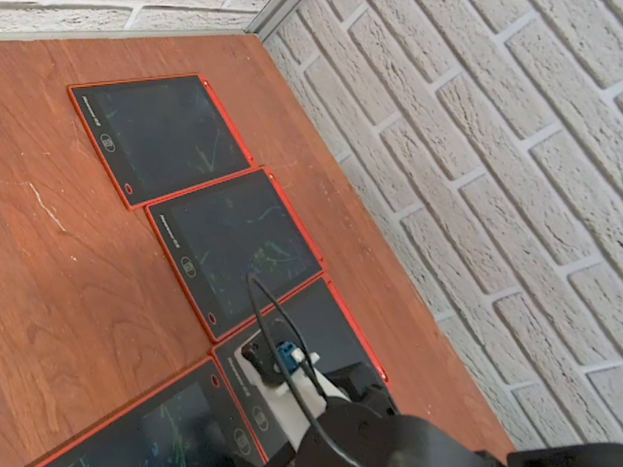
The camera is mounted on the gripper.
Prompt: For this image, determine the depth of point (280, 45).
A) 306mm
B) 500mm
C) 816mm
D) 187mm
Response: C)

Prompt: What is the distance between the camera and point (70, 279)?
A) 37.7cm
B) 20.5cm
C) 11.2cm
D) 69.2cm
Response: A)

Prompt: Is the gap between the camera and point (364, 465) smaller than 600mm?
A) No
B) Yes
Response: B)

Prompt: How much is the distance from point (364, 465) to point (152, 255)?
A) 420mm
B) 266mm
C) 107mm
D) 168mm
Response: B)

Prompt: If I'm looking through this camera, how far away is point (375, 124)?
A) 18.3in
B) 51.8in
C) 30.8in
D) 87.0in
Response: C)

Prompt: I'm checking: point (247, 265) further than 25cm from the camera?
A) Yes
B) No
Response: A)

